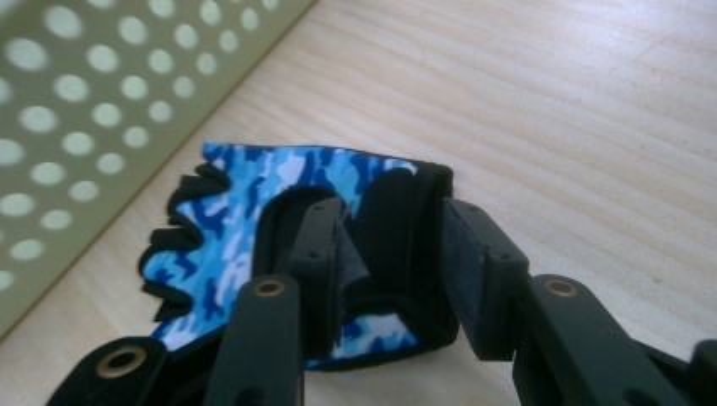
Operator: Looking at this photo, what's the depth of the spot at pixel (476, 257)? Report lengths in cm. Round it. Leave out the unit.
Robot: 8
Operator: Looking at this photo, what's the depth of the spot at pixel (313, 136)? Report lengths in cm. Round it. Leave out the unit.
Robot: 17
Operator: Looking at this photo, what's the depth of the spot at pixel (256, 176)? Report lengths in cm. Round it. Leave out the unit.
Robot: 16
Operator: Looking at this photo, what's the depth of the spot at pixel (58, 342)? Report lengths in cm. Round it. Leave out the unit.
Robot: 15
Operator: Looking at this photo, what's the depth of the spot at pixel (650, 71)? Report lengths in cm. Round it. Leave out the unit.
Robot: 15
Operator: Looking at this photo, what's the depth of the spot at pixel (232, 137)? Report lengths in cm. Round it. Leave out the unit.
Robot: 18
